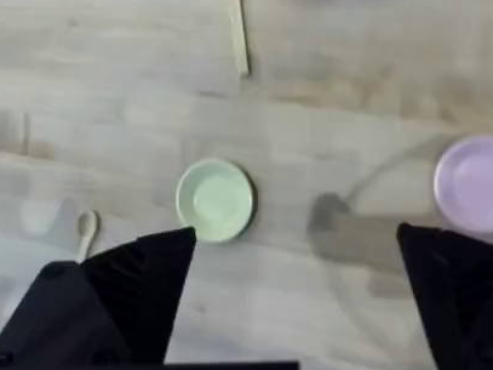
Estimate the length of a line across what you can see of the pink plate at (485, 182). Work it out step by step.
Real size: about 8.3 cm
Opposite edges: (484, 135), (484, 233)
Size in pixels = 233 - 135 = 98 px
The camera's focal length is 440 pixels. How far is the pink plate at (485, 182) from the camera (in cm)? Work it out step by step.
Distance from the camera = focal length * real size / size in pixels = 440 * 8.3 / 98 = 37.3 cm
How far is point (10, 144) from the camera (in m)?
0.490
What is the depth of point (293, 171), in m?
0.420
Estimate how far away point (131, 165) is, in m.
0.458
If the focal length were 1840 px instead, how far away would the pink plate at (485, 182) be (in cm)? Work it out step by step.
Distance from the camera = focal length * real size / size in pixels = 1840 * 8.3 / 98 = 155.8 cm
